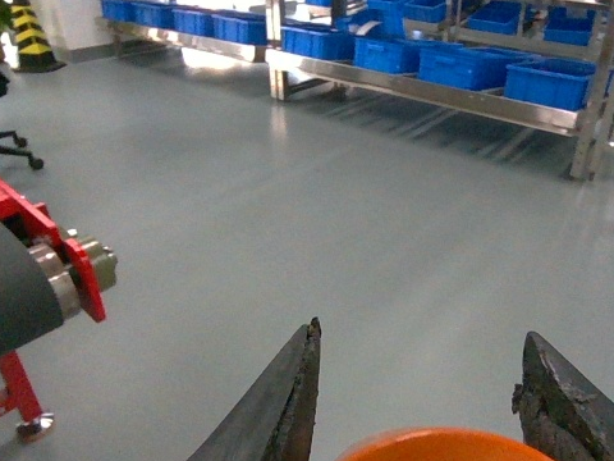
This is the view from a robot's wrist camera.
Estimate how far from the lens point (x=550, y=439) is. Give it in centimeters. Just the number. 7.8
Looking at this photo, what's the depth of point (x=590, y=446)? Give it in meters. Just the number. 0.068
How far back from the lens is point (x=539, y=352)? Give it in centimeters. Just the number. 8.5
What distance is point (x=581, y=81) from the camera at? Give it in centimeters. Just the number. 208.9
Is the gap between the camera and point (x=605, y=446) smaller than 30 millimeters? no
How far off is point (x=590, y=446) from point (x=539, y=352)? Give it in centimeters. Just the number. 1.9
